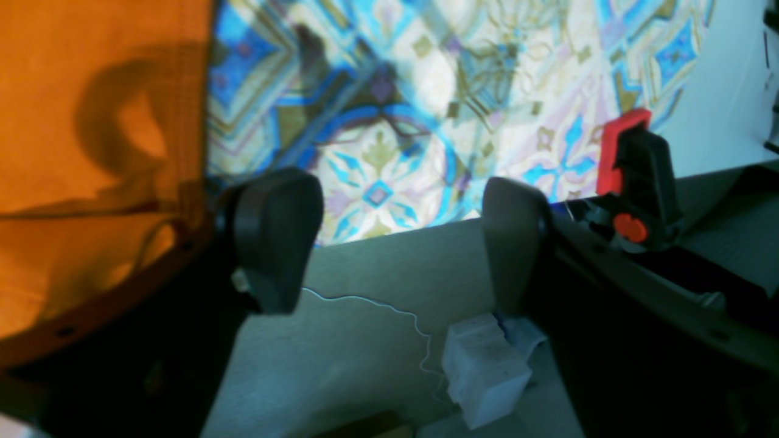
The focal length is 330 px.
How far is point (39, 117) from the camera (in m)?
0.098
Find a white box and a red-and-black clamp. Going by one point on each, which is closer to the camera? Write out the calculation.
White box: pixel (484, 365), depth ~ 157.7 cm
Red-and-black clamp: pixel (633, 176), depth ~ 21.0 cm
Comparison: 21.0 < 157.7
Answer: red-and-black clamp
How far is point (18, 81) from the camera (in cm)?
9.2
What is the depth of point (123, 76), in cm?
10.2
